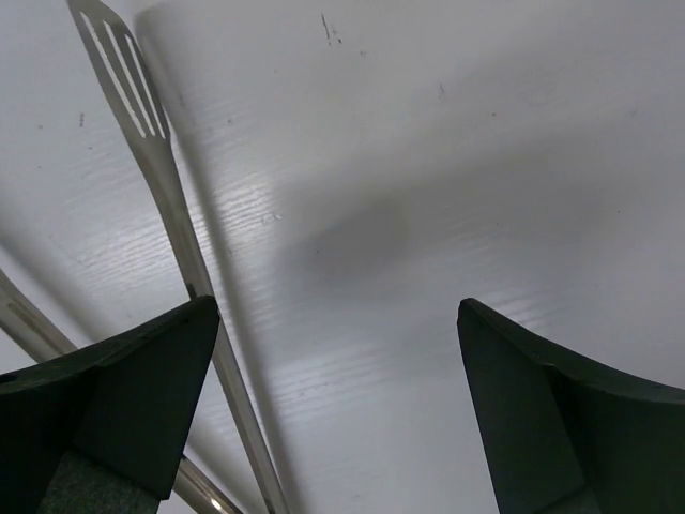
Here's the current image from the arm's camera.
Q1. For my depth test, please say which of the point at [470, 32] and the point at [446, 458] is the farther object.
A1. The point at [446, 458]

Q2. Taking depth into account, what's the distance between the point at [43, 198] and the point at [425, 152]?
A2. About 17.8 centimeters

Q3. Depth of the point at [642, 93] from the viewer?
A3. About 17.8 centimeters

